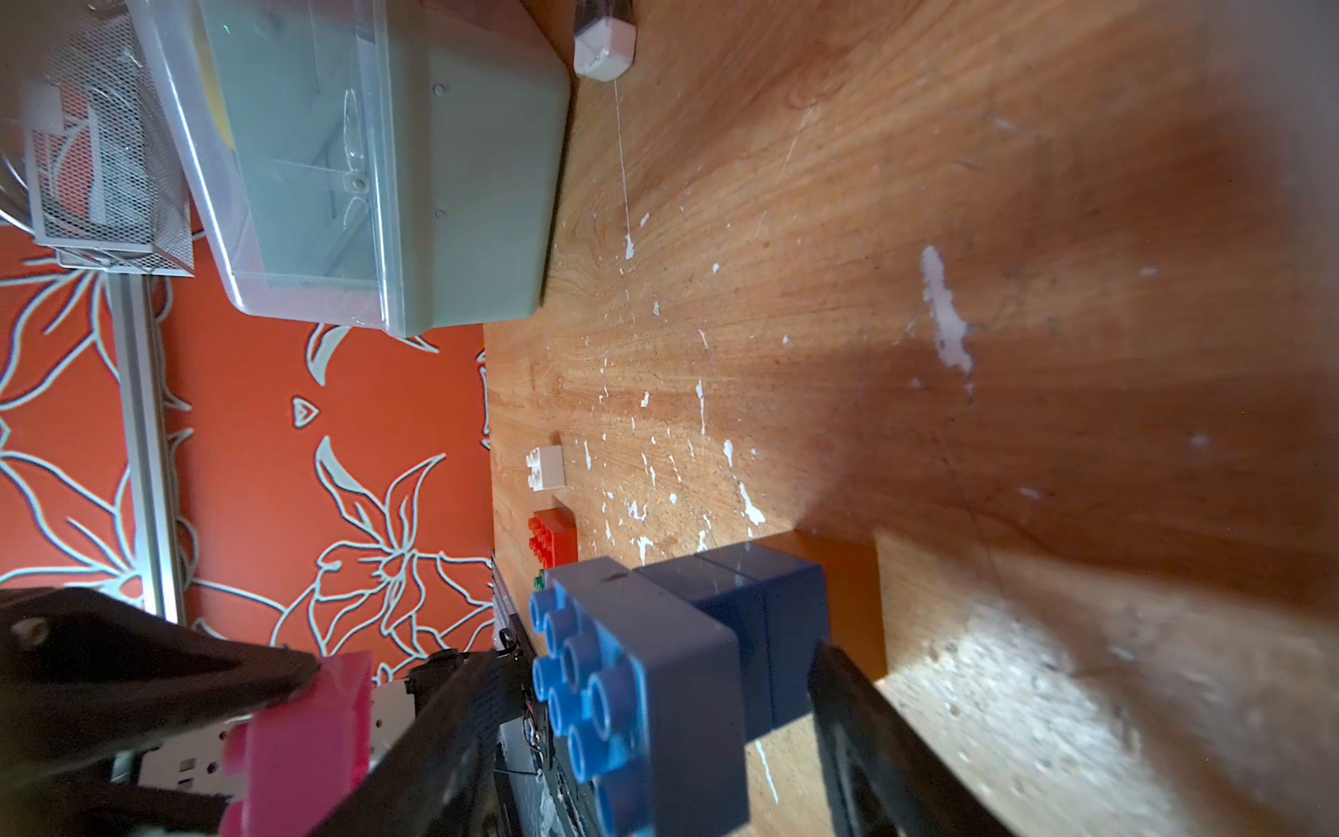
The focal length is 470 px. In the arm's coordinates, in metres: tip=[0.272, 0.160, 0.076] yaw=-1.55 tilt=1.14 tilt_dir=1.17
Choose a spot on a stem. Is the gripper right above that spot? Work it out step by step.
Stem: pixel (754, 637)
Where the gripper would land: (758, 643)
Error right in the picture ~ 0.001 m
Error up in the picture ~ 0.002 m
Picture right, in the arm's axes = (cos(yaw), sin(yaw)) = (cos(-1.55), sin(-1.55)) = (0.021, -1.000)
Picture up, in the arm's axes = (-sin(yaw), cos(yaw)) = (1.000, 0.021)
Move = error right * picture right + error up * picture up = 0.001 * (0.021, -1.000) + 0.002 * (1.000, 0.021) = (0.002, -0.001) m
New position = tip + move = (0.272, 0.160) + (0.002, -0.001) = (0.274, 0.159) m
Distance to move = sqrt(0.002**2 + (-0.001)**2) = 0.002 m
Lined up (within 0.02 m)? 0.002 < 0.02, so yes
